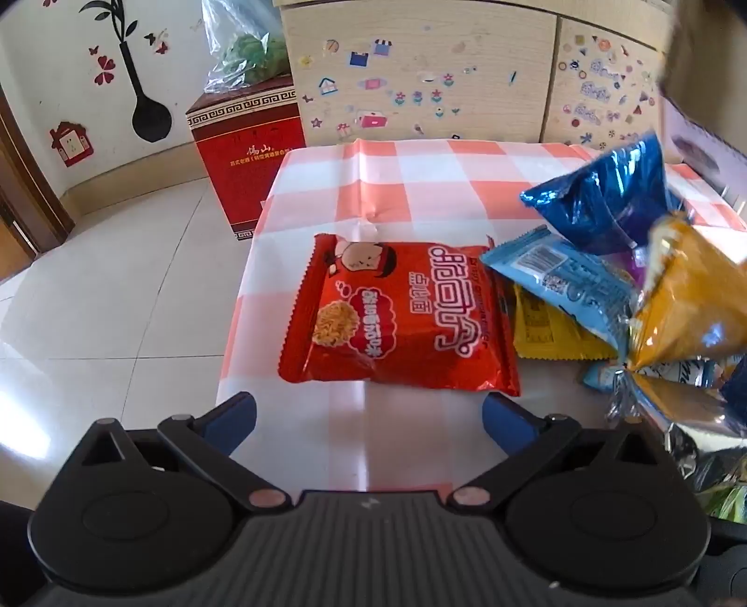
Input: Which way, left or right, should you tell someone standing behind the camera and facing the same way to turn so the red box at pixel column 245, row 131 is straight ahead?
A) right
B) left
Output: B
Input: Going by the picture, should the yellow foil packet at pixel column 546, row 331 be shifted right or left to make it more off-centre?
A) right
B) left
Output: A
